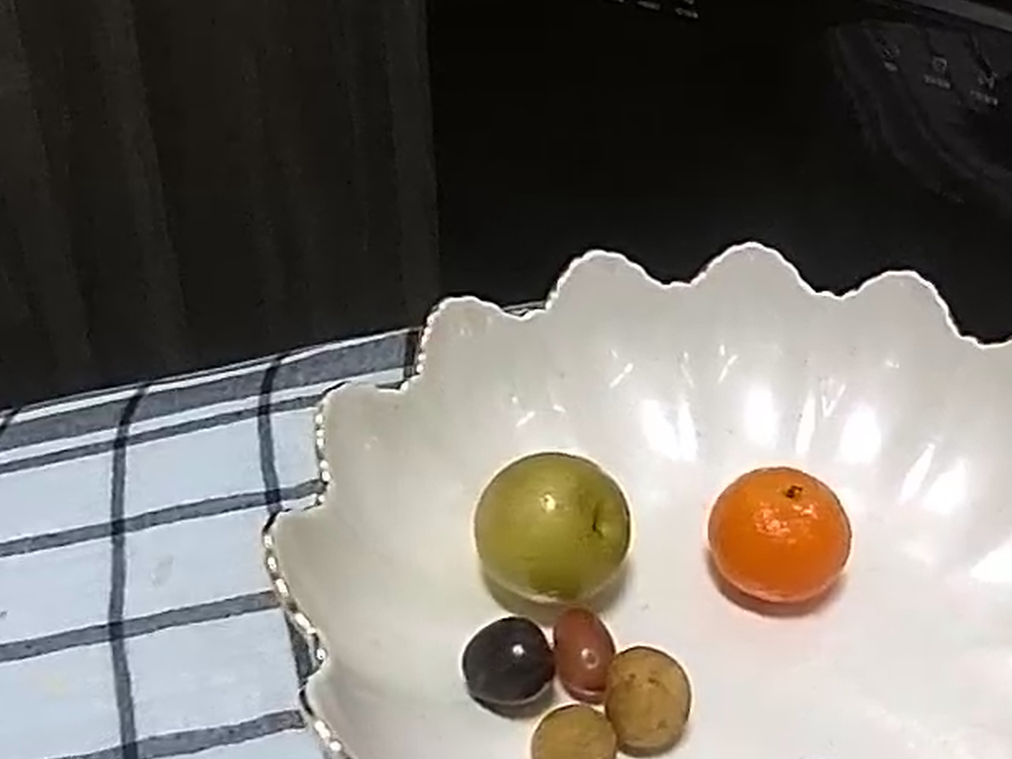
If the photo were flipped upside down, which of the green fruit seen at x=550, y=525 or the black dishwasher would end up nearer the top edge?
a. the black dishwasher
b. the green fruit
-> b.
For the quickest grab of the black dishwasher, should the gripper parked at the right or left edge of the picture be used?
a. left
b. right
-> b.
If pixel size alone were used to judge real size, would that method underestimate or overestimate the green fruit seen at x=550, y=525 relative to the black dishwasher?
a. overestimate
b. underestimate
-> a.
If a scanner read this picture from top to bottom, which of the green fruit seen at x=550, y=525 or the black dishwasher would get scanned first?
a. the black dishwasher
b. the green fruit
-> a.
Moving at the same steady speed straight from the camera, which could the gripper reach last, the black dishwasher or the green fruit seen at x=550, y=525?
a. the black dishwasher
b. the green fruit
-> a.
